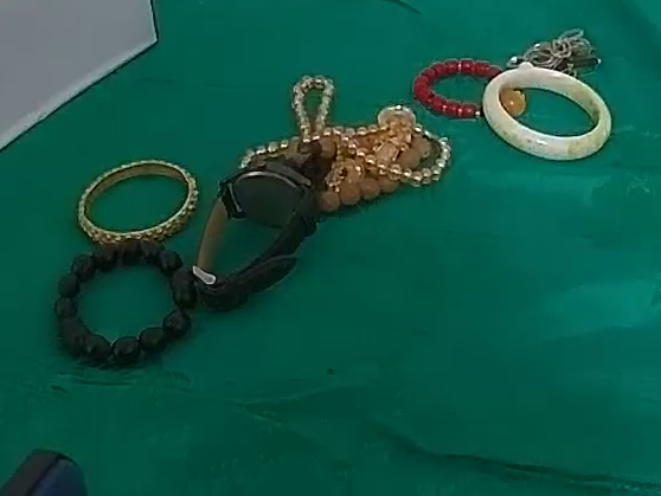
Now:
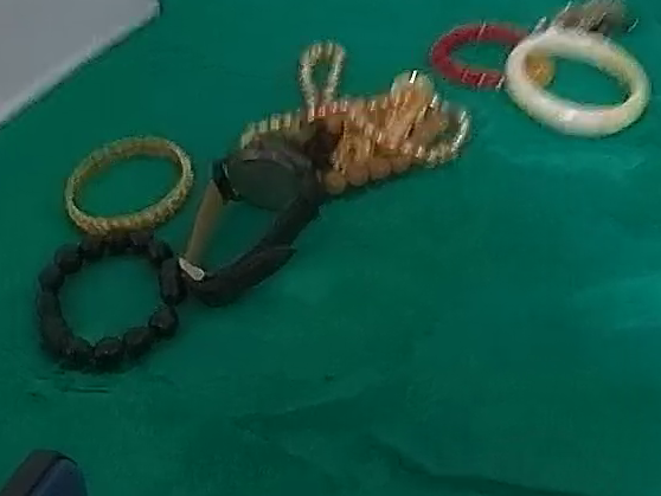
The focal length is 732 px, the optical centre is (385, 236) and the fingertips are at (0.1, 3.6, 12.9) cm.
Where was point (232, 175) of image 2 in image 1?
[236, 193]
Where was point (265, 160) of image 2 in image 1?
[269, 177]
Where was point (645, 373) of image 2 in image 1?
[612, 366]
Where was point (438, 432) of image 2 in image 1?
[431, 417]
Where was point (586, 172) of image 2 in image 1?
[556, 193]
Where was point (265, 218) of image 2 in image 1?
[267, 233]
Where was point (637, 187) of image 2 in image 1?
[602, 206]
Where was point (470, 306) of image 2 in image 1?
[455, 309]
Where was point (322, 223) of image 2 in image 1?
[319, 237]
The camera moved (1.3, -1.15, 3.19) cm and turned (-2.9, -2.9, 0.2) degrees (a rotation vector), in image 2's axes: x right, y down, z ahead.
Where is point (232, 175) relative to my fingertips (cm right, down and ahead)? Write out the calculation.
Match in image 1: (236, 193)
Lens distortion: small
Without the rotation = (236, 193) rotated by (2.9, 2.9, -0.2) degrees = (273, 157)
Shift in x = 273 − 232 = 41 px
Pixels from centre = 273 − 385 = -112 px
Depth = (focal length × move right − pixels from centre × move ahead) ÷ shift = (732 × 1.3 − (-112) × 3.19) ÷ 41 = (951.6 − (-357.28)) ÷ 41 = 1308.88 ÷ 41 = 31.9 cm
Right of the camera = (x − centre x) × depth ÷ focal length = (232 − 385) × 31.9 ÷ 732 = -6.7 cm
Down from the camera = (y − centre y) × depth ÷ focal length = (175 − 236) × 31.9 ÷ 732 = -2.7 cm
From the fingertips = (right, down, depth) − fingertips = (-6.7, -2.7, 31.9) − (0.1, 3.6, 12.9) = (-6.8, -6.3, 19.0) cm
If I closed now, would that point be between the fingertips? no
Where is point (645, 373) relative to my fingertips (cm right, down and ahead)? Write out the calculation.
Match in image 1: (612, 366)
Lens distortion: significant, but it mostly cancels in the depth
Without the rotation = (612, 366) rotated by (2.9, 2.9, -0.2) degrees = (652, 329)
Shift in y = 329 − 373 = -44 px
Pixels from centre = 329 − 236 = 93 px
Depth = (focal length × move down − pixels from centre × move ahead) ÷ shift = (732 × (-1.15) − 93 × 3.19) ÷ (-44) = (-841.8 − 296.67) ÷ (-44) = -1138.47 ÷ (-44) = 25.9 cm
Right of the camera ≈ 9.8 cm
Down from the camera ≈ 5.2 cm
From the fingertips = (right, down, depth) − fingertips = (9.8, 5.2, 25.9) − (0.1, 3.6, 12.9) = (9.7, 1.6, 13.0) cm
If I closed now, would that point be between the fingertips? no
